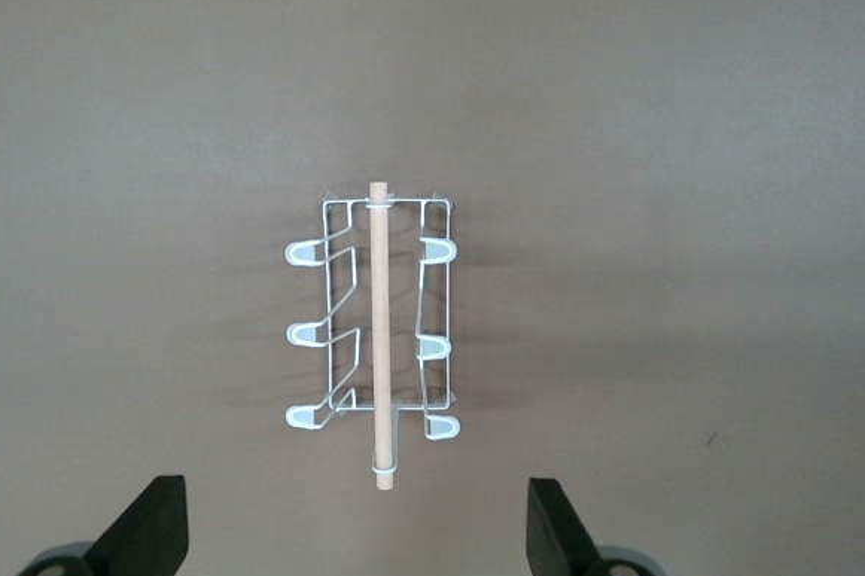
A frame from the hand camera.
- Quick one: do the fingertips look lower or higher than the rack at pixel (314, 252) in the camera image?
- In the camera image, the fingertips appear lower than the rack at pixel (314, 252).
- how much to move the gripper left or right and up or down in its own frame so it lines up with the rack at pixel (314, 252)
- It's 2.1 inches to the left and 2.8 inches up in the gripper's frame.
